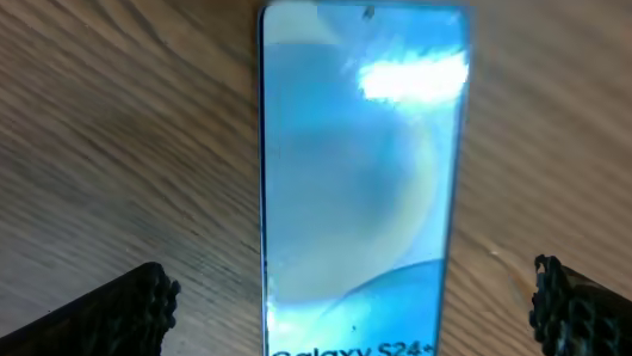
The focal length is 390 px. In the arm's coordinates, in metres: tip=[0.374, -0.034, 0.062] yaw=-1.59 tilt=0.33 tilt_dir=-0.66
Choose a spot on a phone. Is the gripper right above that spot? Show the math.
Phone: at (361, 157)
Going straight down, the gripper lands at: (325, 207)
Offset right in the image ≈ 0.014 m
Offset up in the image ≈ 0.019 m
Image right, in the arm's axes = (cos(yaw), sin(yaw)) = (cos(-1.59), sin(-1.59)) = (-0.019, -1.000)
Image up, in the arm's axes = (-sin(yaw), cos(yaw)) = (1.000, -0.019)
Move = offset right × image right + offset up × image up = 0.014 × (-0.019, -1.000) + 0.019 × (1.000, -0.019) = (0.019, -0.014) m
New position = tip + move = (0.374, -0.034) + (0.019, -0.014) = (0.393, -0.048) m
Length of the move = √(0.019² + (-0.014)²) = 0.024 m
Lined up (within 0.02 m)? 0.024 ≥ 0.02, so no
